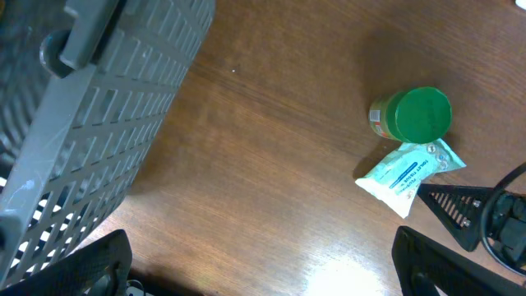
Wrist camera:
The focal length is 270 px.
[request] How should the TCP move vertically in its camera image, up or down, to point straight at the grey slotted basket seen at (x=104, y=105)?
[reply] Up
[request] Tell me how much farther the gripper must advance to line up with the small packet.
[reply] 24.0 centimeters
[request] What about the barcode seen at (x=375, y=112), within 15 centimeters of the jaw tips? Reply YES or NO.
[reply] NO
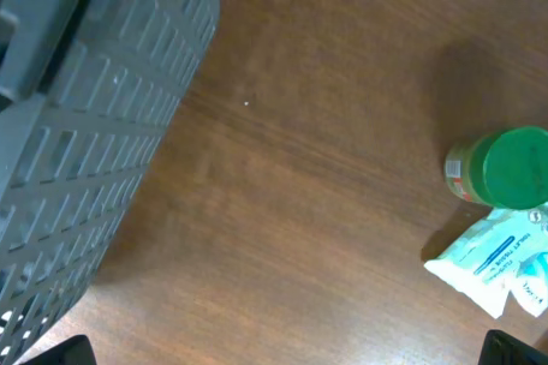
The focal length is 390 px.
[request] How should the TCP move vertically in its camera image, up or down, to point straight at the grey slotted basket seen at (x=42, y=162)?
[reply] Up
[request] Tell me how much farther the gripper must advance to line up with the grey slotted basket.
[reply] 9.3 centimeters
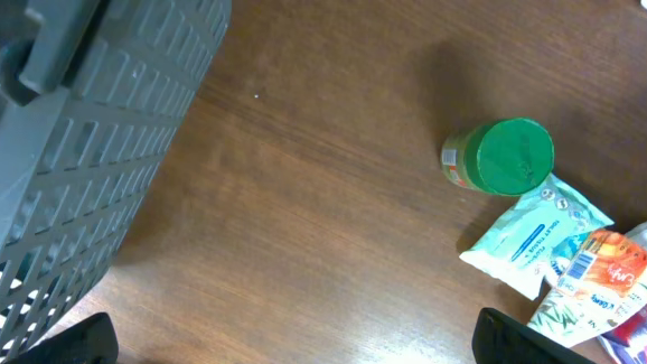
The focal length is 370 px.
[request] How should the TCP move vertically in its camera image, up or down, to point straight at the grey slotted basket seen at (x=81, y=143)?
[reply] Up
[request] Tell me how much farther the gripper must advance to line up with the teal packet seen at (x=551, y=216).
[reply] 23.5 centimeters
